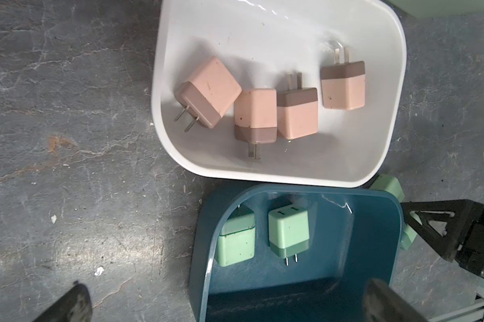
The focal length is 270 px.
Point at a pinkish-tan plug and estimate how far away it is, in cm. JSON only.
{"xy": [210, 90], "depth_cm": 22.9}
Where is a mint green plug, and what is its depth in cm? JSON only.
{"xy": [288, 233], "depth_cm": 29.2}
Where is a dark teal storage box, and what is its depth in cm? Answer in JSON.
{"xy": [274, 313], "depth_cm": 31.0}
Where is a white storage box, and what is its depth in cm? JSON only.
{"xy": [256, 8], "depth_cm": 26.0}
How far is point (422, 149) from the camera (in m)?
0.408
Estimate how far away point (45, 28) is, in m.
0.198
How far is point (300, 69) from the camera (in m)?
0.291
